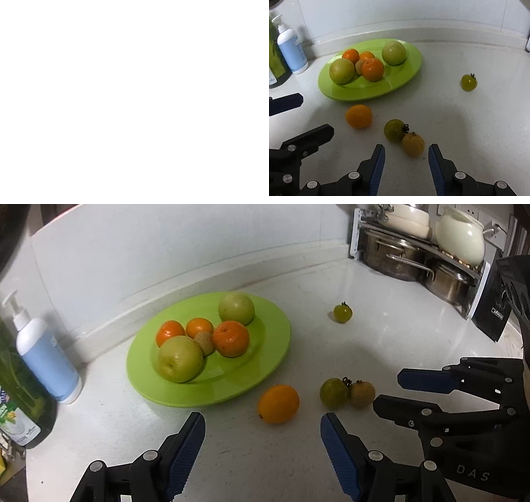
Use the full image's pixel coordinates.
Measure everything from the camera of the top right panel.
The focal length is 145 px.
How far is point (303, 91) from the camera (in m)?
0.266
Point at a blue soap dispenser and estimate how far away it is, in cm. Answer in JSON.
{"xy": [291, 50], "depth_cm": 26.2}
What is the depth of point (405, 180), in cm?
14.9
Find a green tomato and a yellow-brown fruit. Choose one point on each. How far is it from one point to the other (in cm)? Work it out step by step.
Green tomato: pixel (394, 130), depth ≈ 16.8 cm
Yellow-brown fruit: pixel (413, 144), depth ≈ 15.5 cm
Gap in the image plane ≈ 2.6 cm
Depth gap = 16.8 - 15.5 = 1.3 cm
Total distance = sqrt(gap in the image plane^2 + depth gap^2) = sqrt(2.6^2 + 1.3^2) = 2.9 cm
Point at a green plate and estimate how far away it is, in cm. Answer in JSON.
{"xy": [404, 78], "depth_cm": 23.3}
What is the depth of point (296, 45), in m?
0.265
